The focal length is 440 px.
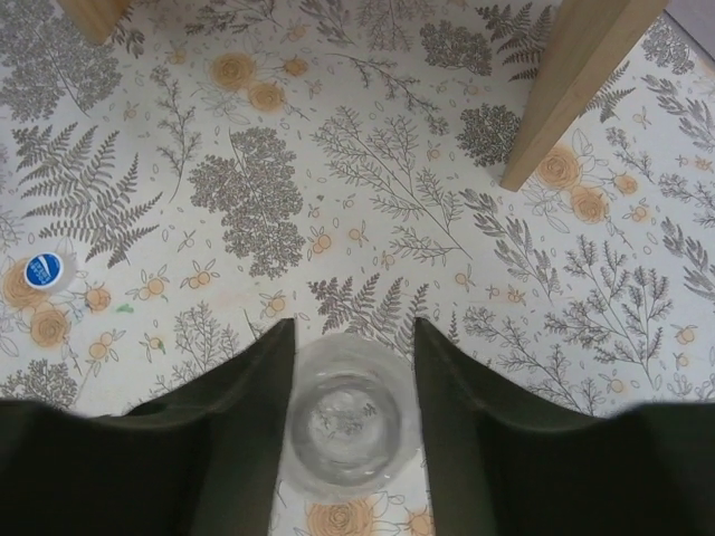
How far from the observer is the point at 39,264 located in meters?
0.32

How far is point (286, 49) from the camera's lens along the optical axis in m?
0.39

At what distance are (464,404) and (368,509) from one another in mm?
253

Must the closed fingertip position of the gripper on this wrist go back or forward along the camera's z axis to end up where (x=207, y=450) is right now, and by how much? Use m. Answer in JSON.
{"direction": "back", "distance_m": 0.086}

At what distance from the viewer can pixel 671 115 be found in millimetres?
374

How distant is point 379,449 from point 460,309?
11.6 centimetres

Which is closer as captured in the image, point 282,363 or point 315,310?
point 282,363

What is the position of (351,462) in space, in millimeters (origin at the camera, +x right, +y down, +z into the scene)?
(-5, 130, 300)

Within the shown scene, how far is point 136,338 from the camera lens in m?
0.32

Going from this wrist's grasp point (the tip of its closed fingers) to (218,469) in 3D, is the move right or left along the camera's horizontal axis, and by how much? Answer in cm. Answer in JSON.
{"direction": "left", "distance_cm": 2.1}

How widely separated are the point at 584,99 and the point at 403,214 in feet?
0.48

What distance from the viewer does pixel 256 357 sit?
0.11m

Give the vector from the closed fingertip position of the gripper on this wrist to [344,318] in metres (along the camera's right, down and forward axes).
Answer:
(-0.008, 0.015, 0.177)

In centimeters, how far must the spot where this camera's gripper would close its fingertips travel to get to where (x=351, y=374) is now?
17.3

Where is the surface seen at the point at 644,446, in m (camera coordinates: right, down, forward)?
(0.023, 0.014, 0.035)

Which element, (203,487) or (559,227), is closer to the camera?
(203,487)

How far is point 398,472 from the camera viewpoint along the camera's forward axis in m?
0.30

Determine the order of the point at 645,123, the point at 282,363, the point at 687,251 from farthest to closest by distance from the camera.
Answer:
the point at 645,123
the point at 687,251
the point at 282,363

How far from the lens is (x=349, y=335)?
1.058 ft

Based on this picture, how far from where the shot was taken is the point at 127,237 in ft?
1.12

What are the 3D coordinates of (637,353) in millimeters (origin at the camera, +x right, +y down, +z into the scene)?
(206, 59, 321)

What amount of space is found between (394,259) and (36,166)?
0.30 m

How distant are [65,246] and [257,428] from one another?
32.6 centimetres

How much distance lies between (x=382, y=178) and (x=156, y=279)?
0.19m

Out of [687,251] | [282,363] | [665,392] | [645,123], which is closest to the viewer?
[282,363]

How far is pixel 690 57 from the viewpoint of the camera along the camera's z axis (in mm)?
390
